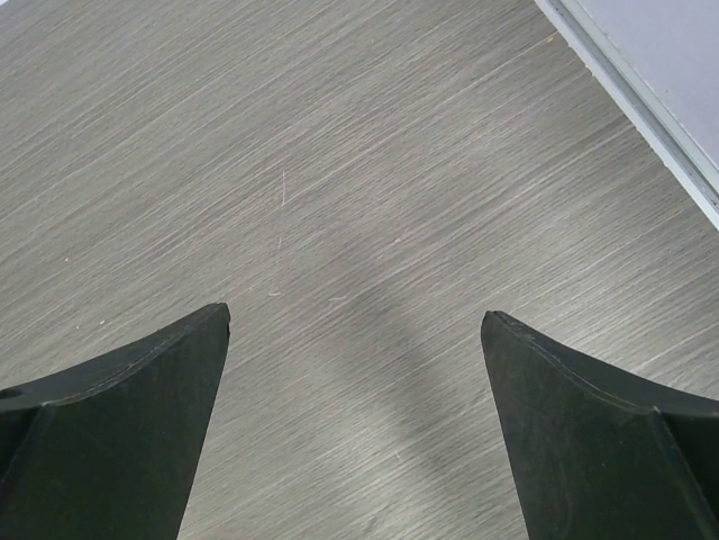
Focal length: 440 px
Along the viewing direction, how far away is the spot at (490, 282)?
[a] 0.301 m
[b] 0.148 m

a

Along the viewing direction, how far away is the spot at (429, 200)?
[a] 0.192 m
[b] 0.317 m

b

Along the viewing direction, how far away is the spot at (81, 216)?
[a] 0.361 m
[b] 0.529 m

a

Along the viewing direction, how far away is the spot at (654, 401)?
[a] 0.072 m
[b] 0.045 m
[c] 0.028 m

a

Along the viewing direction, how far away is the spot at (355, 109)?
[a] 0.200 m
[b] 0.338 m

b

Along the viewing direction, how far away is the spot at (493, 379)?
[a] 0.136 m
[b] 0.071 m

a

